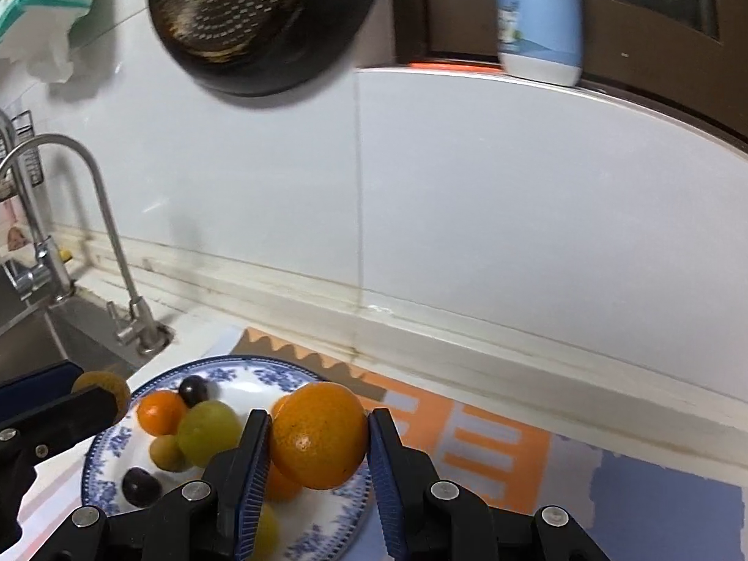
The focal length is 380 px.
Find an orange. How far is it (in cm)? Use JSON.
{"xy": [318, 442], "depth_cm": 10.3}
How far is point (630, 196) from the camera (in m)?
0.170
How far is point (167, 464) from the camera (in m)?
0.240
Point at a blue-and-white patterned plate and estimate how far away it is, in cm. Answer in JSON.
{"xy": [318, 525], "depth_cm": 20.8}
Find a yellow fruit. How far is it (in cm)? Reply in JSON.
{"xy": [267, 533], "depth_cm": 17.8}
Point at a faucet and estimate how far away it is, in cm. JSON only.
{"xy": [137, 326], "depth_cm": 37.6}
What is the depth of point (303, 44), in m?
0.203
